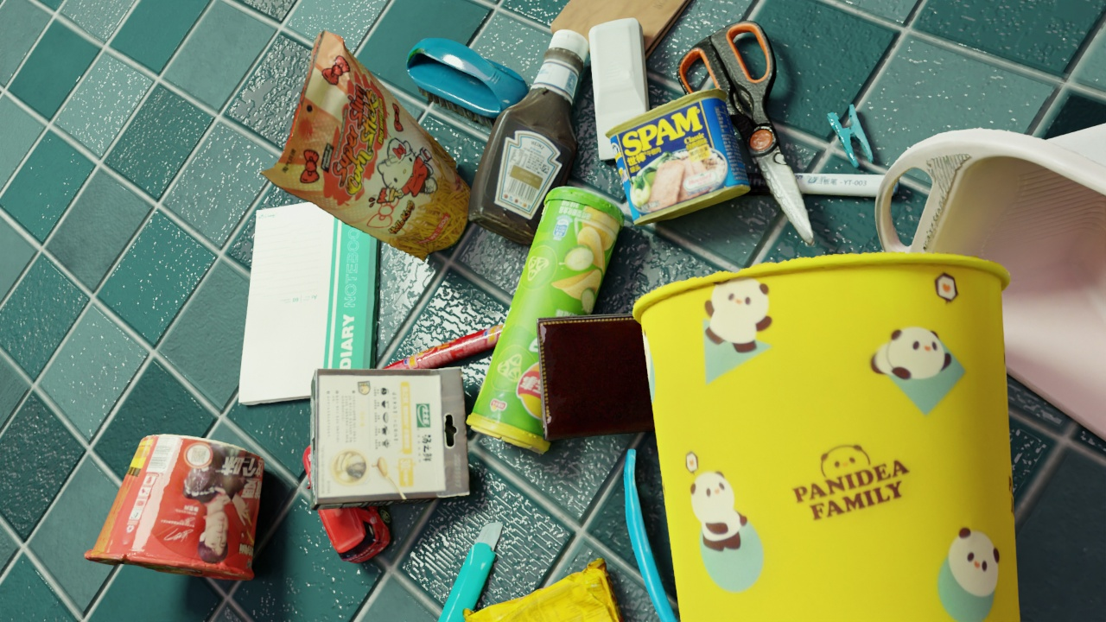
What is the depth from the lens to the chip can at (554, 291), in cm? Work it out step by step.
Opposite edges: (592, 192), (504, 441)
Physical span parallel to the image plane ≈ 22.2 cm
Span in pixels = √((592 - 504)² + (441 - 192)²) = 264 px
Focal length ≈ 790 px
Distance from the camera = focal length · physical span / span in pixels = 790 · 22.2 / 264 = 66.4 cm
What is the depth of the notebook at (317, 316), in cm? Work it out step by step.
Opposite edges: (310, 203), (290, 400)
Physical span parallel to the image plane ≈ 19.9 cm
Span in pixels = √((310 - 290)² + (400 - 203)²) = 198 px
Distance from the camera = focal length · physical span / span in pixels = 790 · 19.9 / 198 = 79.4 cm
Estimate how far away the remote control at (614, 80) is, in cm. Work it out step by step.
Opposite edges: (602, 23), (614, 159)
Physical span parallel to the image plane ≈ 12.3 cm
Span in pixels = √((614 - 602)² + (159 - 23)²) = 137 px
Distance from the camera = focal length · physical span / span in pixels = 790 · 12.3 / 137 = 70.9 cm
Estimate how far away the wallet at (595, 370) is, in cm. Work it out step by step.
Opposite edges: (593, 315), (593, 436)
Physical span parallel to the image plane ≈ 9.5 cm
Span in pixels = 436 - 315 = 121 px
Distance from the camera = focal length · physical span / span in pixels = 790 · 9.5 / 121 = 62.0 cm
